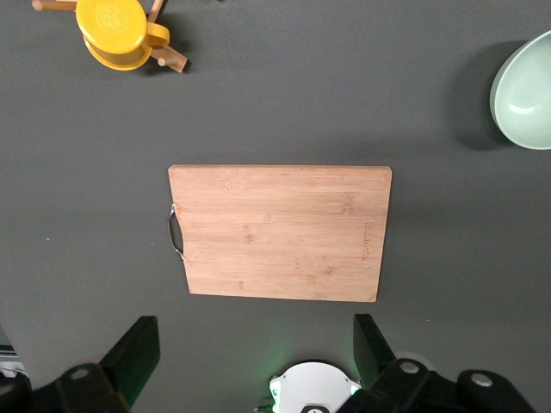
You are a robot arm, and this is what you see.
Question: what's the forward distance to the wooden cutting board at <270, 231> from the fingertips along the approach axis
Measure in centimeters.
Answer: 36.9 cm.

